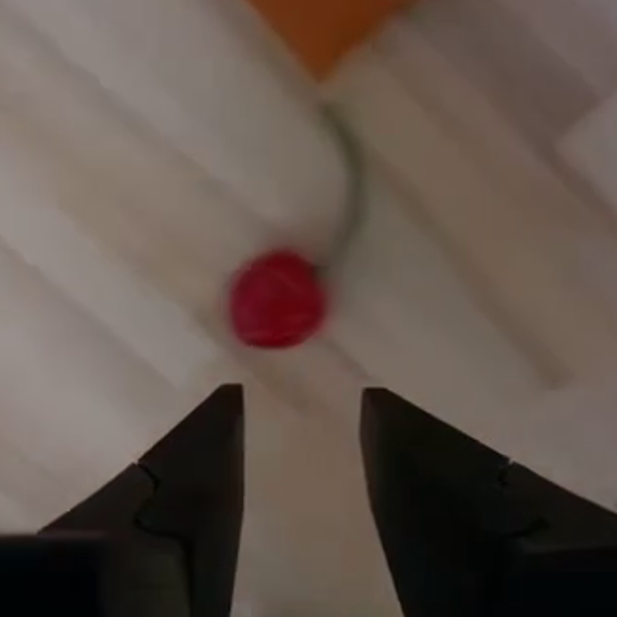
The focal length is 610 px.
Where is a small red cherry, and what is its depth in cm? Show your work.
Location: (278, 295)
Opposite edges: (277, 250), (277, 348)
Size in the image = 348 - 250 = 98 px
Physical size: about 2.4 cm
Depth = focal length * physical size / size in the image = 610 * 2.4 / 98 = 14.9 cm
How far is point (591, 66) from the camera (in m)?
0.12
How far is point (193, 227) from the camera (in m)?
0.16
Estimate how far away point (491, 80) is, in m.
0.13
